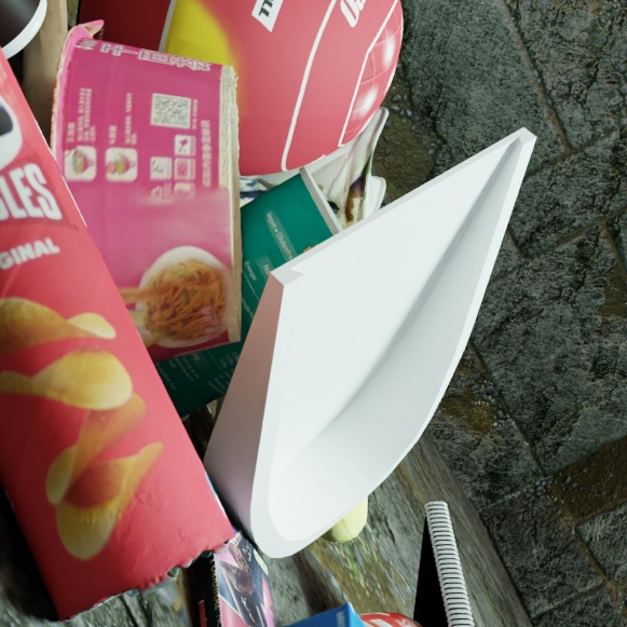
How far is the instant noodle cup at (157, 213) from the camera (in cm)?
49.5
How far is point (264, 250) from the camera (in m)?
0.56
